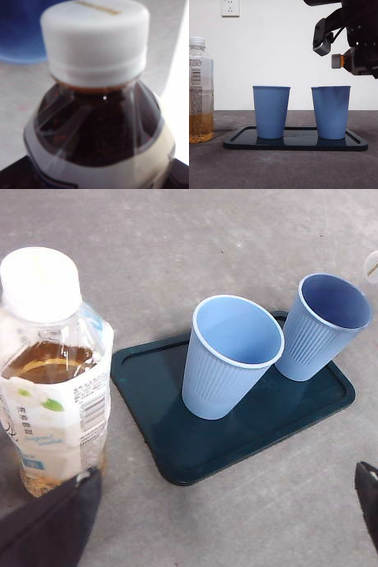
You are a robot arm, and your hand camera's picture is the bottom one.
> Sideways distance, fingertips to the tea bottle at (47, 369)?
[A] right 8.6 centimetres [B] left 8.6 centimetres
[B]
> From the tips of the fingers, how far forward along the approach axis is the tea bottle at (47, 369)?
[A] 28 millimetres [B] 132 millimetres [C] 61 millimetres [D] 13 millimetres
[C]
